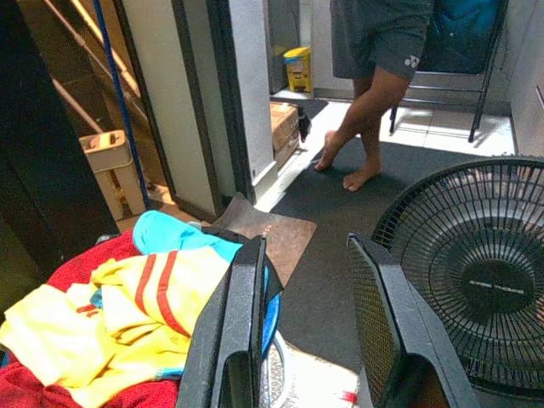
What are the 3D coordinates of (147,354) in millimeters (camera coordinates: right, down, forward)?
(-125, 151, 340)

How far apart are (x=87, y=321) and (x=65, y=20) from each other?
1.261 metres

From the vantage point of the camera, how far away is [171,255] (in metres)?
0.413

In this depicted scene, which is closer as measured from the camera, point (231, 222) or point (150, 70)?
point (150, 70)

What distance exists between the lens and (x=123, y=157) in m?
1.245

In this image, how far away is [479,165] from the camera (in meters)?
0.418

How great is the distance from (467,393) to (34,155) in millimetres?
501

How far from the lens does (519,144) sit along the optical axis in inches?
54.91

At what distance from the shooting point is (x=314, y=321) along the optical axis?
0.925 metres

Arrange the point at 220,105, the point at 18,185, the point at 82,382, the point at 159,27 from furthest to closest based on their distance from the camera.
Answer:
the point at 220,105, the point at 159,27, the point at 18,185, the point at 82,382

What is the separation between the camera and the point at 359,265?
0.097 m

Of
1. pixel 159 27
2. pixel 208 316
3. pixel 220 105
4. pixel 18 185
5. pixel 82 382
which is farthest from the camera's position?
pixel 220 105

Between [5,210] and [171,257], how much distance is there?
0.207 meters

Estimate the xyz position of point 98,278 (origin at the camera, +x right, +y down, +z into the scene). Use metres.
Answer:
(-0.202, 0.087, 0.393)

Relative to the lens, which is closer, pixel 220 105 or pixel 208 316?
pixel 208 316

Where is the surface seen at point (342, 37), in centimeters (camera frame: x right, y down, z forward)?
(22.8, -55.0, 114.2)

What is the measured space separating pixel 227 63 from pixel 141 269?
816 mm

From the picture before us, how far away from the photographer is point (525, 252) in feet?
1.374

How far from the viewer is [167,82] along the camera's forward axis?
1.021 m

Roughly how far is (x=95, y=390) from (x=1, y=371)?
0.096m

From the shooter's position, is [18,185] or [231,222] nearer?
[18,185]

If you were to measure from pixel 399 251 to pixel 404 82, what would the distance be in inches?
30.88

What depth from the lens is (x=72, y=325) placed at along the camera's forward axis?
14.62 inches
